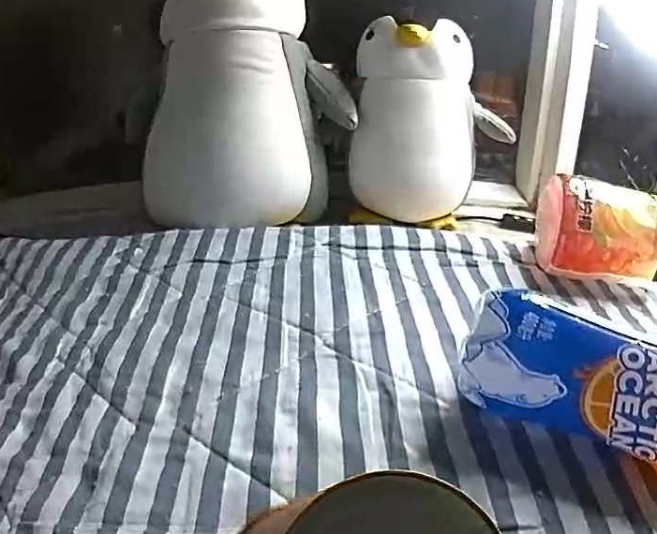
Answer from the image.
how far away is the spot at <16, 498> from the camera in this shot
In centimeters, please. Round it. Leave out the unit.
24
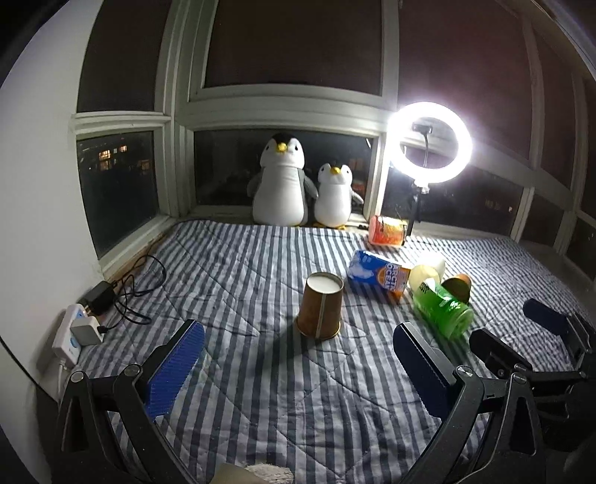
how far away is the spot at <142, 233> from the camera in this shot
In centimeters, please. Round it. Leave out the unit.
60
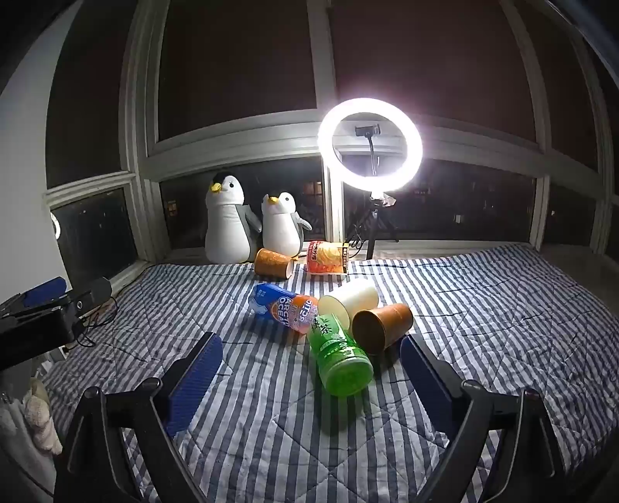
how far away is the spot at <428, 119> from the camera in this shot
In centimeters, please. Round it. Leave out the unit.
59
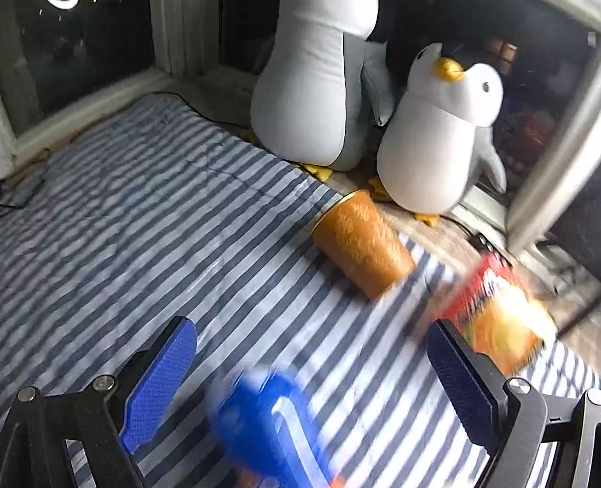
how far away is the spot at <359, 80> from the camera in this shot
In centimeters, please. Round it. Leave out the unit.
32
